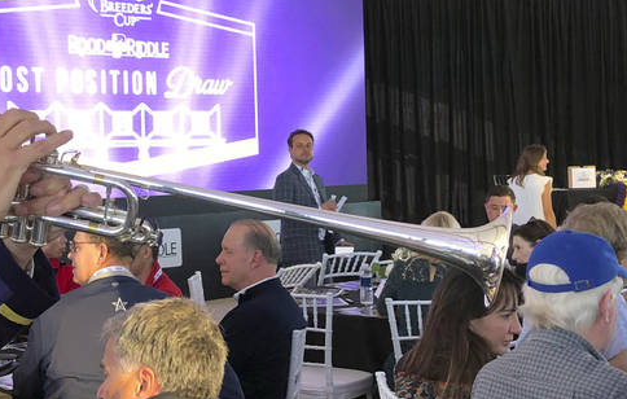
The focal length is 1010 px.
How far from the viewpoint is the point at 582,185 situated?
11.2 meters

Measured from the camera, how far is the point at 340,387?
4.80m

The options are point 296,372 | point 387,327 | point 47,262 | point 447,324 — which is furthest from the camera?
point 387,327

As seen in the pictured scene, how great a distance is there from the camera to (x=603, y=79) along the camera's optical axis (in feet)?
43.1

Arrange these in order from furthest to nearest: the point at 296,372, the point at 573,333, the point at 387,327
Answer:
the point at 387,327, the point at 296,372, the point at 573,333

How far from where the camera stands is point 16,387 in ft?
10.8

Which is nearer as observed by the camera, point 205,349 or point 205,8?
point 205,349

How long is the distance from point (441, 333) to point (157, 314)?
106 cm

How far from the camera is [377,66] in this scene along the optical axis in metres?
12.2

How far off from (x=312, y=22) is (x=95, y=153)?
296cm

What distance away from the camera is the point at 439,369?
292 centimetres

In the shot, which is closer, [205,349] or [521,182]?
[205,349]

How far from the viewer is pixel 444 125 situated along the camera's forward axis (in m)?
12.5

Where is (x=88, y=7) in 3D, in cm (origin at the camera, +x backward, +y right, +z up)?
(-801, -181, 156)

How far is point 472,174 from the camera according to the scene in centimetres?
1254

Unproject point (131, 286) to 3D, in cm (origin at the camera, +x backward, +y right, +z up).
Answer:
(-329, -60, -29)

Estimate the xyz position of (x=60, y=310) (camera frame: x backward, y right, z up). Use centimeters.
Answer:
(-322, -83, -36)

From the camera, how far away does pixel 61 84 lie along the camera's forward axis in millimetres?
7797

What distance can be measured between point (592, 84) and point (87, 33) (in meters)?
7.27

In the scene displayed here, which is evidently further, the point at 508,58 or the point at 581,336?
the point at 508,58

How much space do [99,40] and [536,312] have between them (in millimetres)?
6209

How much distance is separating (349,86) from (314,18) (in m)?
0.82

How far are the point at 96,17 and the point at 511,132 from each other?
622 cm
